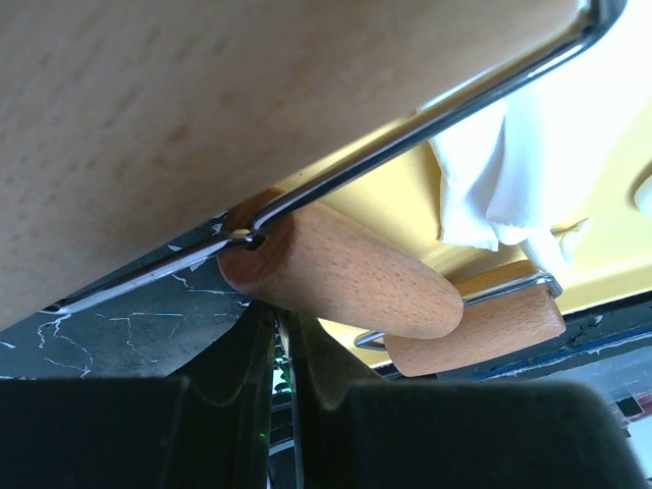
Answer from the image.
* **pixel (x=628, y=165) depth from viewpoint:** 14.3 centimetres
* **pixel (x=482, y=284) depth from viewpoint:** 15.1 centimetres
* **pixel (x=483, y=220) depth from viewpoint:** 12.8 centimetres
* **pixel (x=236, y=148) depth from viewpoint:** 5.2 centimetres
